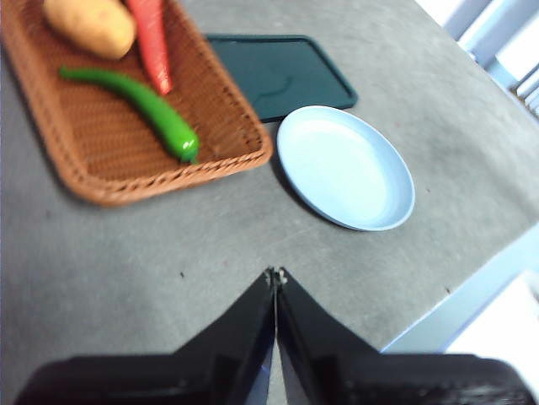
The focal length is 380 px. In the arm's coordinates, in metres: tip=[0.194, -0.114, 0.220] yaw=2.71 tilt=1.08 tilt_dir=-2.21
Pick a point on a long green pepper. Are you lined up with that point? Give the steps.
Long green pepper: at (139, 105)
Spot straight below the gripper: below the image
Offset right in the image ≈ -0.084 m
Offset up in the image ≈ 0.269 m
Image right, in the arm's axes = (cos(yaw), sin(yaw)) = (cos(2.71), sin(2.71)) = (-0.908, 0.418)
Image up, in the arm's axes = (-sin(yaw), cos(yaw)) = (-0.418, -0.908)
Move = offset right × image right + offset up × image up = -0.084 × (-0.908, 0.418) + 0.269 × (-0.418, -0.908) = (-0.036, -0.279) m
Goal = tip + move = (0.194, -0.114) + (-0.036, -0.279) = (0.158, -0.393) m
Length of the move = √((-0.036)² + (-0.279)²) = 0.281 m
Lined up (within 0.02 m)? 0.281 ≥ 0.02, so no
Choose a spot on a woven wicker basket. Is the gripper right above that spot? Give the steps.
Woven wicker basket: at (127, 126)
Spot straight below the gripper: below the image
Offset right in the image ≈ -0.091 m
Offset up in the image ≈ 0.254 m
Image right, in the arm's axes = (cos(yaw), sin(yaw)) = (cos(2.71), sin(2.71)) = (-0.908, 0.418)
Image up, in the arm's axes = (-sin(yaw), cos(yaw)) = (-0.418, -0.908)
Move = offset right × image right + offset up × image up = -0.091 × (-0.908, 0.418) + 0.254 × (-0.418, -0.908) = (-0.024, -0.269) m
Goal = tip + move = (0.194, -0.114) + (-0.024, -0.269) = (0.170, -0.383) m
Length of the move = √((-0.024)² + (-0.269)²) = 0.270 m
Lined up (within 0.02 m)? 0.270 ≥ 0.02, so no
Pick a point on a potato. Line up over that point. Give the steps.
Potato: at (91, 25)
Spot straight below the gripper: below the image
Offset right in the image ≈ -0.145 m
Offset up in the image ≈ 0.323 m
Image right, in the arm's axes = (cos(yaw), sin(yaw)) = (cos(2.71), sin(2.71)) = (-0.908, 0.418)
Image up, in the arm's axes = (-sin(yaw), cos(yaw)) = (-0.418, -0.908)
Move = offset right × image right + offset up × image up = -0.145 × (-0.908, 0.418) + 0.323 × (-0.418, -0.908) = (-0.003, -0.354) m
Goal = tip + move = (0.194, -0.114) + (-0.003, -0.354) = (0.191, -0.468) m
Length of the move = √((-0.003)² + (-0.354)²) = 0.354 m
Lined up before moving (within 0.02 m)? 0.354 ≥ 0.02, so no
